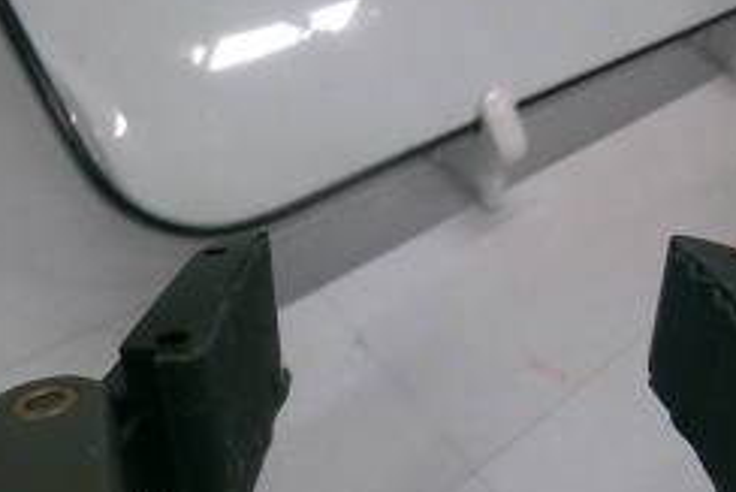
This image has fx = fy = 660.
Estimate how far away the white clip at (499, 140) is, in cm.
23.3
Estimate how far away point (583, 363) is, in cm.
20.2
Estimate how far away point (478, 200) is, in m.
0.231
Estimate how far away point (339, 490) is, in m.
0.165
